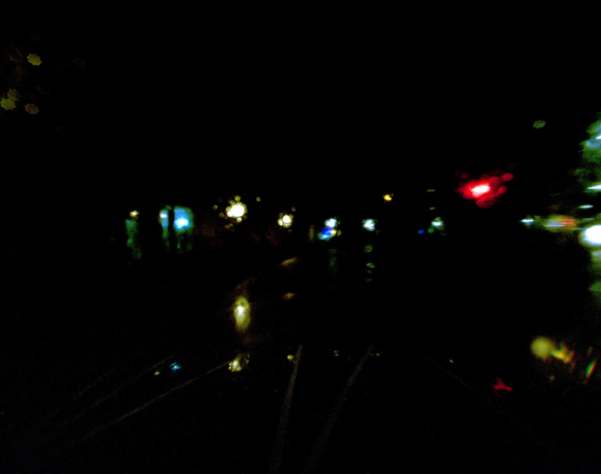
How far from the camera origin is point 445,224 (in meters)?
43.2

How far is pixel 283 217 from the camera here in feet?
89.8

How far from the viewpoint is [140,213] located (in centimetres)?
1043

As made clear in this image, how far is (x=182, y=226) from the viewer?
14.1 meters

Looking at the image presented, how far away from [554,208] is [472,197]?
6407 cm

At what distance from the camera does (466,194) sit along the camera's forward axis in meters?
5.65

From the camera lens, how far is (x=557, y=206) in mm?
46542

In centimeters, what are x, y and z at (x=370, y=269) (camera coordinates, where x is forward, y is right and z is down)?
(1016, 331, 147)

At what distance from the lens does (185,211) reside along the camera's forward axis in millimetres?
14161

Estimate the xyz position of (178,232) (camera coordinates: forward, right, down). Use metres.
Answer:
(13.01, -7.58, -0.42)

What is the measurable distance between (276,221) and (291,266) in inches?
574

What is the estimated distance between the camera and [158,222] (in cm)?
1148

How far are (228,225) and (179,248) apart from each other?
16.7 feet

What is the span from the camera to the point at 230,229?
18.4 m

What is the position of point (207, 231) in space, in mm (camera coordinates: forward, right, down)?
(16206, -7212, -610)
